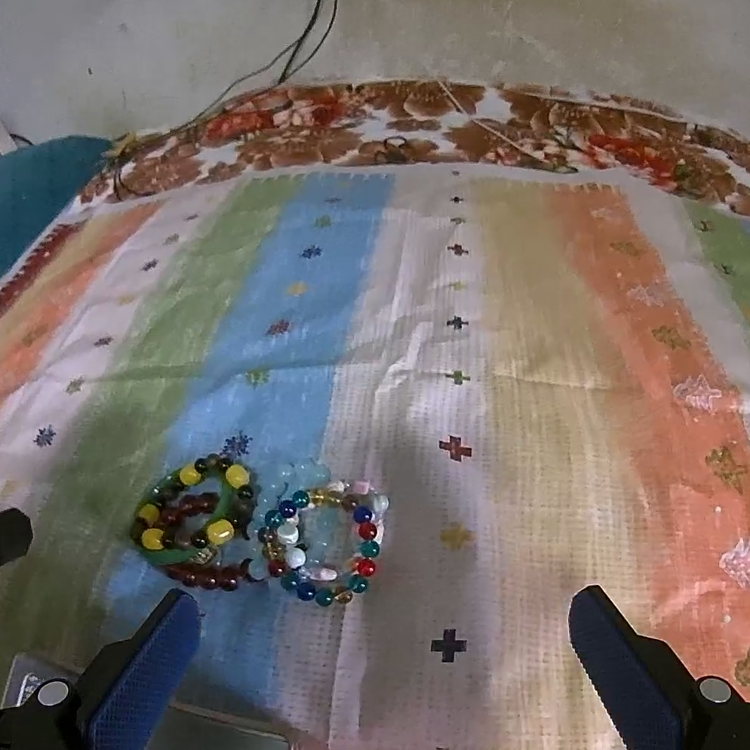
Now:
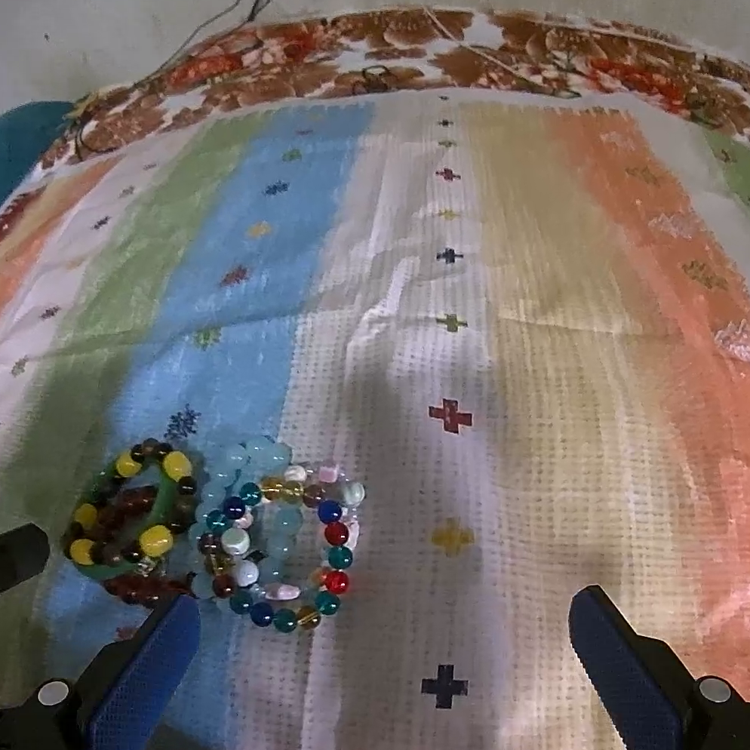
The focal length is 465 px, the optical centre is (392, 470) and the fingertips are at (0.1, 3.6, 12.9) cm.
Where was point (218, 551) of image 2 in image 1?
[273, 540]
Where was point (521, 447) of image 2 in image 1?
[508, 473]
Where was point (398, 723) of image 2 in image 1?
[411, 675]
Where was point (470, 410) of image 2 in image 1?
[470, 444]
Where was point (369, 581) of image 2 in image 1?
[392, 567]
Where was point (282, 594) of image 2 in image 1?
[323, 576]
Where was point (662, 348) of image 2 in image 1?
[626, 399]
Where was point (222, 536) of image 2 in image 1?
[277, 530]
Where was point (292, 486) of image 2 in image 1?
[333, 495]
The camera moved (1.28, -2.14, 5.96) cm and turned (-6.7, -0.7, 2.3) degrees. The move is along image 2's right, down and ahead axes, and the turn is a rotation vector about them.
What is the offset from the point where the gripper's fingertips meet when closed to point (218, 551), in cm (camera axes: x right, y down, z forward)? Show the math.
In image 1: (273, 540)
Lens distortion: too large to triangulate
Estimated depth ≈ 17.5 cm
Right of the camera ≈ -7.0 cm
Down from the camera ≈ 3.2 cm
Offset = (right, down, depth) - fingertips = (-7.0, 3.2, 17.5) - (0.1, 3.6, 12.9) = (-7.1, -0.4, 4.6) cm
Between the fingers? no
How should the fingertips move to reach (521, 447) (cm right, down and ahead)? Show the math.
In image 1: (508, 473)
Lens distortion: small
With the camera's turn undone = (508, 473) rotated by (6.7, 0.7, -2.3) degrees = (514, 414)
Parallax in y = 414 - 447 = -33 px
Pixels from centre = 414 - 470 = -56 px
Depth = (focal length * move down - pixels from centre * move ahead) / parallax = (465 * (-2.14) - (-56) * 5.96) / (-33) = (-995.1 - (-333.76)) / (-33) = -661.34 / (-33) = 20.0 cm
Right of the camera ≈ 5.7 cm
Down from the camera ≈ -1.0 cm
Offset = (right, down, depth) - fingertips = (5.7, -1.0, 20.0) - (0.1, 3.6, 12.9) = (5.6, -4.6, 7.1) cm
Between the fingers? no
